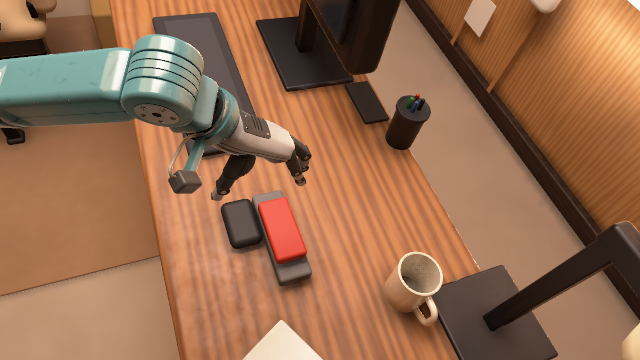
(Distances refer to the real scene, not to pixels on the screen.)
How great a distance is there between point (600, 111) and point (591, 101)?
0.054 metres

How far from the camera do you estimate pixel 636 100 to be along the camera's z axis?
5.153 ft

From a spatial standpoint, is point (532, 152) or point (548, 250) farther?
point (532, 152)

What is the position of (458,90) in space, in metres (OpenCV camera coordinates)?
(0.719, -0.464, 2.283)

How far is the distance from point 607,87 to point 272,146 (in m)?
1.641

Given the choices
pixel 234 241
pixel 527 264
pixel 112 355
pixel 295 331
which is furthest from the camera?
pixel 527 264

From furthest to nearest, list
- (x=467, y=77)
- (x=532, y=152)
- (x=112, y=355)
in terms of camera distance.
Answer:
1. (x=467, y=77)
2. (x=532, y=152)
3. (x=112, y=355)

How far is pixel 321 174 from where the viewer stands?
3.006 feet

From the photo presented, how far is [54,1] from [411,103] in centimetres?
113.3

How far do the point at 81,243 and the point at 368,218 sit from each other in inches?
43.59

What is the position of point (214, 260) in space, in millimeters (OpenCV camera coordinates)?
(-185, 141, 773)

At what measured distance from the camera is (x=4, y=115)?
17.72 inches

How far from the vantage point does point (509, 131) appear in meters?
2.100

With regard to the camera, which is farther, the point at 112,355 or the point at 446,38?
the point at 446,38

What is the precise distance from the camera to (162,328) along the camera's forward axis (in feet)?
4.573

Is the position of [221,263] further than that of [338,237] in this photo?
No

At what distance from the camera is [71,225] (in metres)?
1.524

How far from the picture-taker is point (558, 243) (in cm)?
183.6

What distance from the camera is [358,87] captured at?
1066 mm

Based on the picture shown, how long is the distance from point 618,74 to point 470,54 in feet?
2.626

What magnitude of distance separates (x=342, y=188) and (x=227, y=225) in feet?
0.819

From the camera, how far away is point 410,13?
102.55 inches

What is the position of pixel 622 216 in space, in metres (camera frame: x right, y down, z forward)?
(1.176, 0.142, 1.710)
